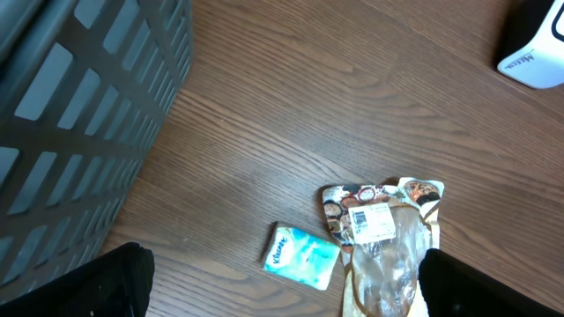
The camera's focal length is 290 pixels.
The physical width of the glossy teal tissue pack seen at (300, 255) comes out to 51 millimetres.
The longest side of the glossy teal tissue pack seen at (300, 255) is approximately 75 millimetres.
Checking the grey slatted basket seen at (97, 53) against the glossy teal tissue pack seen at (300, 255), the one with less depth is the grey slatted basket.
